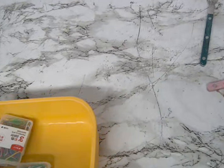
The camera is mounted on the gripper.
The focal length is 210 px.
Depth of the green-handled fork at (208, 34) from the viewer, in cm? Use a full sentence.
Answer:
The camera is separated from the green-handled fork at (208, 34) by 40.2 centimeters.
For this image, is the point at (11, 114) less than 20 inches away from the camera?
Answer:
yes
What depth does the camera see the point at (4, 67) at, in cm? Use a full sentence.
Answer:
The distance from the camera to the point at (4, 67) is 48.4 centimeters.
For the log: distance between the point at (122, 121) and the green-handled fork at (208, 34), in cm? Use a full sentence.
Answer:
Measured in 3D, the distance from the point at (122, 121) to the green-handled fork at (208, 34) is 23.2 centimeters.
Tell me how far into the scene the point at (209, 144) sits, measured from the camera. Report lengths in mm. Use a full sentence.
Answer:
The estimated depth of the point at (209, 144) from the camera is 320 millimeters.
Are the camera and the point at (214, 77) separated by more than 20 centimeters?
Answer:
yes
